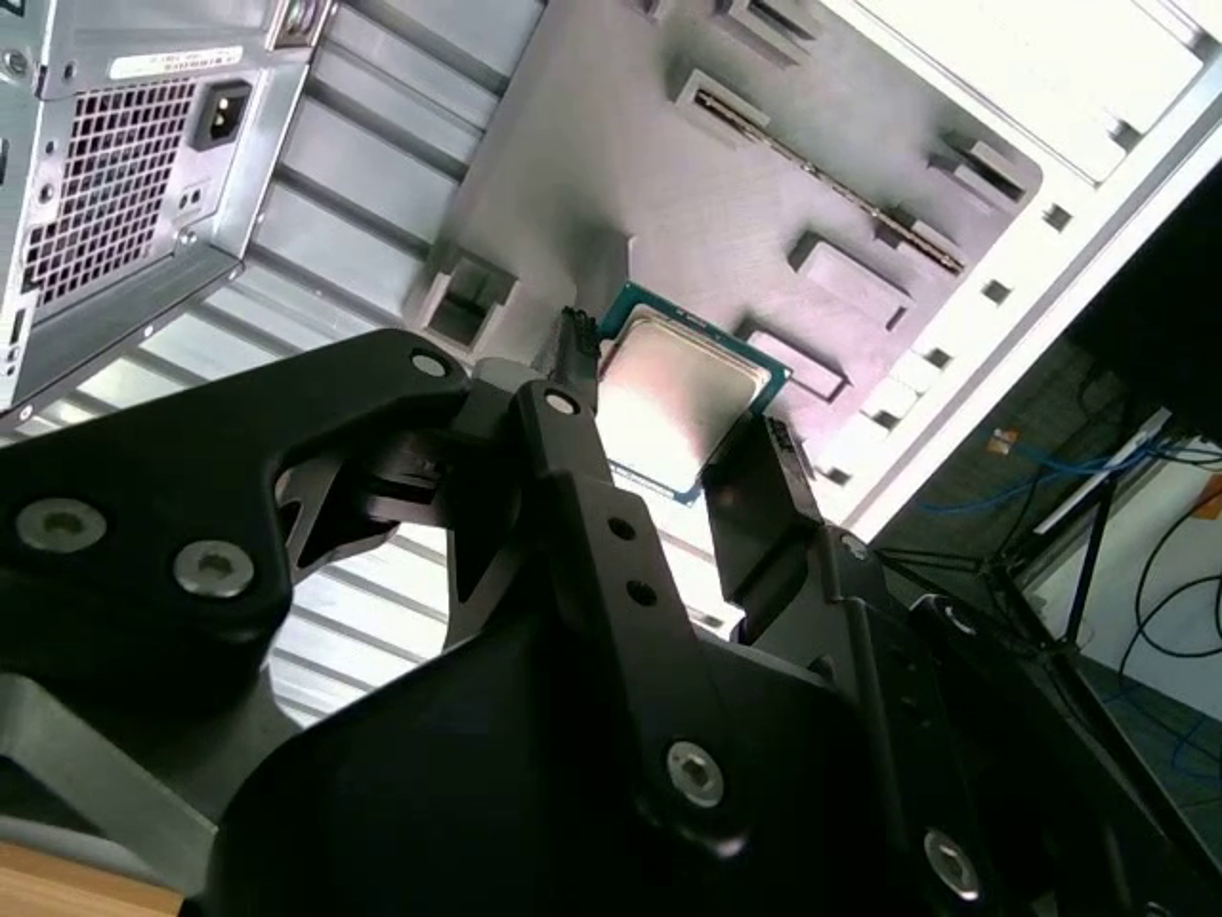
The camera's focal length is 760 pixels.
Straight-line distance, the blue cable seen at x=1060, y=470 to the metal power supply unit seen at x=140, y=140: 1502 mm.
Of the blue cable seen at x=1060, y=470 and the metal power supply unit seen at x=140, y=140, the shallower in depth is the metal power supply unit.
